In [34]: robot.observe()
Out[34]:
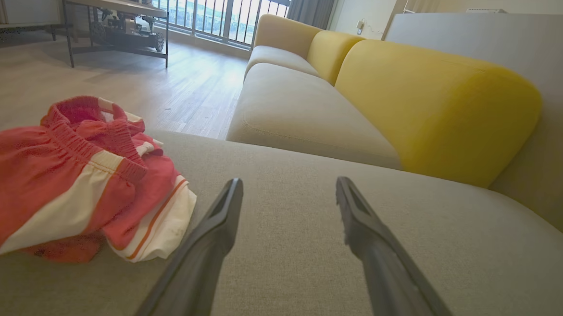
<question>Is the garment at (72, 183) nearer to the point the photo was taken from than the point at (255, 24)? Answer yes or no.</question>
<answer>Yes</answer>
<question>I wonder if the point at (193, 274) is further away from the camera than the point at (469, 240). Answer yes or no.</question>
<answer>No</answer>
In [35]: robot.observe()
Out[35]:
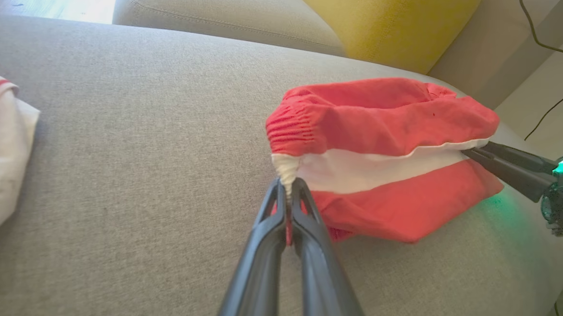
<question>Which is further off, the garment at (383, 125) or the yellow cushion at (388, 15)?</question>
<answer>yellow cushion</answer>
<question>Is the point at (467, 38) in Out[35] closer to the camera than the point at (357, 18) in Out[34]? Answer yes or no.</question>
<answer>Yes</answer>
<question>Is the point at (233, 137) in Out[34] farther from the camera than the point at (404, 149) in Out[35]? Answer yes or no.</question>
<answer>Yes</answer>
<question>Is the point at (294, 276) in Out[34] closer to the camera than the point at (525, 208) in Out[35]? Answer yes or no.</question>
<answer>Yes</answer>
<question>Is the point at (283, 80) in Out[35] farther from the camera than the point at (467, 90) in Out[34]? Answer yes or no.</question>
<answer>No</answer>
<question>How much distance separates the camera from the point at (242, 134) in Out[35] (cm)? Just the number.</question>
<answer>20.6</answer>
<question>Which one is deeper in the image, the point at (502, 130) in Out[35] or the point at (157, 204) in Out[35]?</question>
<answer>point at (502, 130) in Out[35]</answer>
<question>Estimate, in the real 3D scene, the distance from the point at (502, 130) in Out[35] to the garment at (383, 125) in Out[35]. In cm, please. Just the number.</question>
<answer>54.6</answer>
